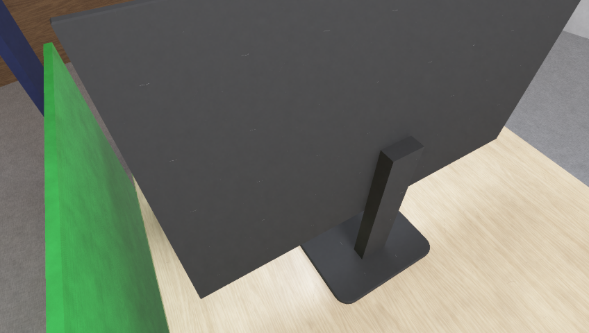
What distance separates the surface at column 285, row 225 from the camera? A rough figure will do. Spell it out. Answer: four hundred forty-eight millimetres
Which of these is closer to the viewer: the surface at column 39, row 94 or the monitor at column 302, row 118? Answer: the monitor at column 302, row 118
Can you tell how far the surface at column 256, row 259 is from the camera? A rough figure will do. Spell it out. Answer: four hundred sixty-eight millimetres
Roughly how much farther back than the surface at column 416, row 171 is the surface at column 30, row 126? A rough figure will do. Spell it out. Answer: one thousand six hundred ninety-two millimetres
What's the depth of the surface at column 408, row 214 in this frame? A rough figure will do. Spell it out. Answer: seven hundred fifteen millimetres
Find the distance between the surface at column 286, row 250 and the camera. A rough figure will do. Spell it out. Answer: four hundred ninety-nine millimetres
